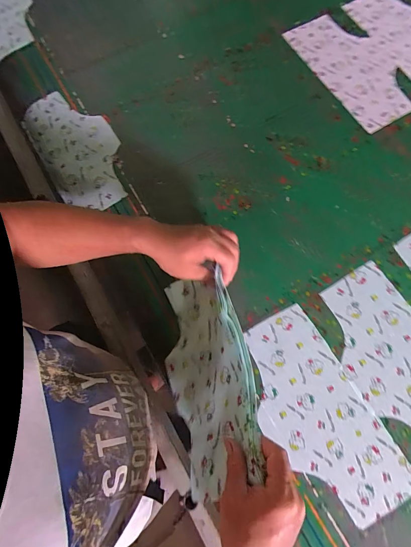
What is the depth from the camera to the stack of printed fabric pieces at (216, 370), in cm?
47.6
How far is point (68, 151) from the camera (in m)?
0.682
